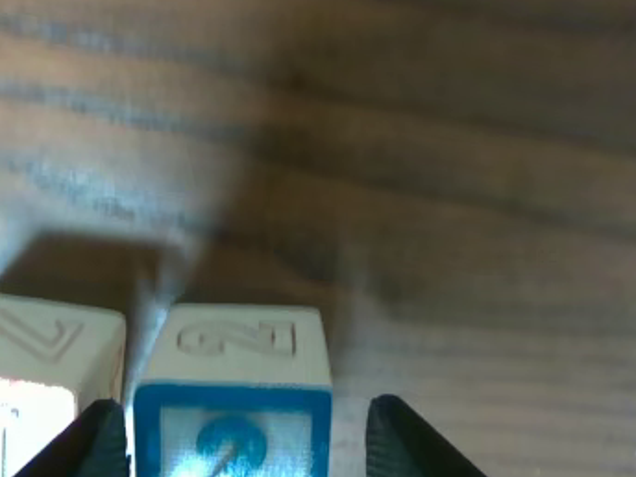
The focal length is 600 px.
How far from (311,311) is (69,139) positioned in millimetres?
56

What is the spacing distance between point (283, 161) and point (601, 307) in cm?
6.6

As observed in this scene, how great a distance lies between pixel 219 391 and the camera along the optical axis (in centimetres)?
8.8

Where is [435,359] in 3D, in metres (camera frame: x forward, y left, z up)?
(0.122, -0.022, -0.024)

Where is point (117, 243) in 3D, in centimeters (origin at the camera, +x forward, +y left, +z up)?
(11.2, 3.9, -0.1)

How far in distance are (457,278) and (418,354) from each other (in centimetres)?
1.7

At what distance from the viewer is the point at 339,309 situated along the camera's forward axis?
0.118 m

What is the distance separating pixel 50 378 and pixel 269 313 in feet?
0.132

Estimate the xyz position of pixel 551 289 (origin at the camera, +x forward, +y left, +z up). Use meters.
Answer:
(0.119, -0.043, -0.009)

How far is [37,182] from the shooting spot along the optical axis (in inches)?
4.24

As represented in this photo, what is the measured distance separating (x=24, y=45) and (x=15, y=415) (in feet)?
0.211

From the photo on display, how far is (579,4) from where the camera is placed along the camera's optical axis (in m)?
0.107

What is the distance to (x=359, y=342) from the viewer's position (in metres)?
0.120

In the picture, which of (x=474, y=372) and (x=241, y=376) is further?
(x=474, y=372)

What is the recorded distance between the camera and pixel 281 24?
0.104 metres

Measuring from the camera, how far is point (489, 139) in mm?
112

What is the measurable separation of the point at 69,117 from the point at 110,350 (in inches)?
1.71

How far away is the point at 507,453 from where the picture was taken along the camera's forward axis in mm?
128

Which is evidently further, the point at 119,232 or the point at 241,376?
the point at 119,232

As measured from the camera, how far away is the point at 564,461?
12.9cm
